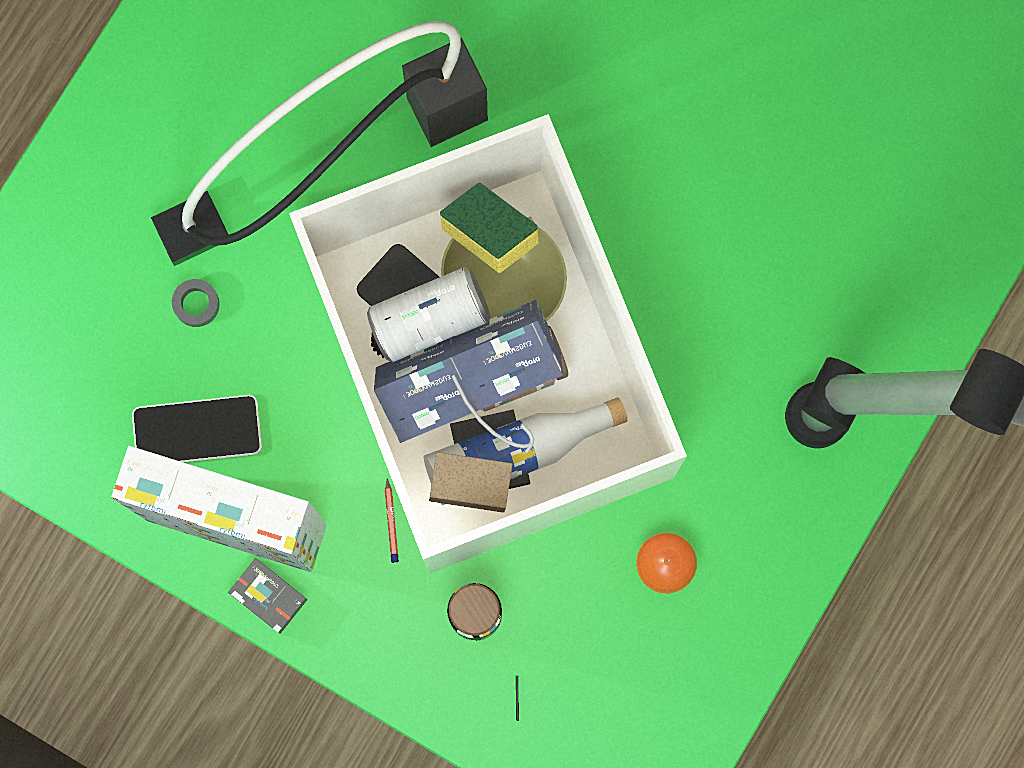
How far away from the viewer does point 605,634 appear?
289.8 cm

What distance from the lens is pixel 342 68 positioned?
2699 mm

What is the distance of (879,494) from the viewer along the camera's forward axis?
2.921 metres

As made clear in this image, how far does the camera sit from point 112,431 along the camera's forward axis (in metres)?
2.930

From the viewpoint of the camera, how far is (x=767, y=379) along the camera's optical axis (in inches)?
115.74

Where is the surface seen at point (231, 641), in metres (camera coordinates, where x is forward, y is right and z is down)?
(3.505, -0.386, 0.354)

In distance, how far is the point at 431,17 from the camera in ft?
9.846

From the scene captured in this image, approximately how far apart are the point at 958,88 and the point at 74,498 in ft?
3.715

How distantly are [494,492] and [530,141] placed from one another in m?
0.388

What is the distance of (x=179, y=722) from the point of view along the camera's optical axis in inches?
137.35

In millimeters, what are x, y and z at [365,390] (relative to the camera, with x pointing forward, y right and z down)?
(2715, -156, 7)

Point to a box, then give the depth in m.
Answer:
(267, 596), 2.877 m

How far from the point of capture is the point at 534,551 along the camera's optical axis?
291.1cm

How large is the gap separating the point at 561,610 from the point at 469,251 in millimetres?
421

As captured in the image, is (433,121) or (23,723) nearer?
(433,121)

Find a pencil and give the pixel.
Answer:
(391, 523)

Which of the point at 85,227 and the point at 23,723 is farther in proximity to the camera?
the point at 23,723

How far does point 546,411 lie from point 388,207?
0.985 feet

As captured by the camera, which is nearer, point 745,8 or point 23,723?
point 745,8
